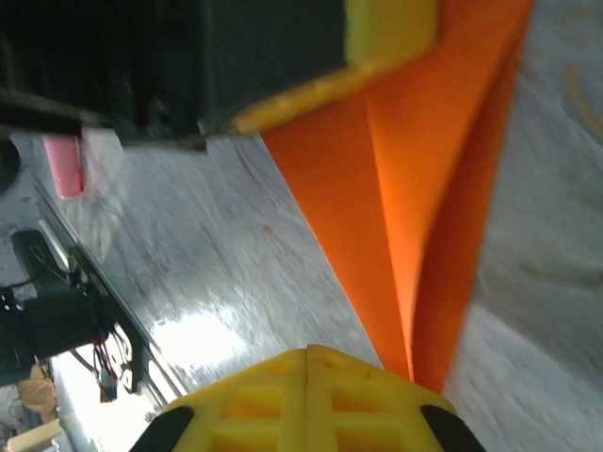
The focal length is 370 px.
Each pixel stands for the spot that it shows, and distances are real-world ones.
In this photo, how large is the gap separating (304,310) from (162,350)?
185mm

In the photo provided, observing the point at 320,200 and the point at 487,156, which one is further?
the point at 320,200

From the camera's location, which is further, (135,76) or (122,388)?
(122,388)

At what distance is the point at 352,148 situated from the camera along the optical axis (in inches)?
5.18

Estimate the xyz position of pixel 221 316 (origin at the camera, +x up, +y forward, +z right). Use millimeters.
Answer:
(-54, 218, -48)

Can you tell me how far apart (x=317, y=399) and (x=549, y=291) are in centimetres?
6.9

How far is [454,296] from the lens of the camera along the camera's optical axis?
112mm

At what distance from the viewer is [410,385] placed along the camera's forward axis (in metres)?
0.070

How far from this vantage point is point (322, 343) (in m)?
0.159

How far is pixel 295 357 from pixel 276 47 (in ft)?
0.226

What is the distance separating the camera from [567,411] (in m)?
0.095

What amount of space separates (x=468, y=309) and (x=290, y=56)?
0.087 m

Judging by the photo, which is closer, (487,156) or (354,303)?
(487,156)

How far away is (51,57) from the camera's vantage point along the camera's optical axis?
0.238 ft

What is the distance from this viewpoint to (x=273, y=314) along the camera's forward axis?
180 mm

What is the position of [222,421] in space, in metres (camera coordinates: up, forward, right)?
(-0.032, 0.060, -0.013)

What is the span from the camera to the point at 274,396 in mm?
71

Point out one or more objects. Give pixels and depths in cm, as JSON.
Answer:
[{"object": "paper", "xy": [415, 206], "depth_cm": 11.5}]
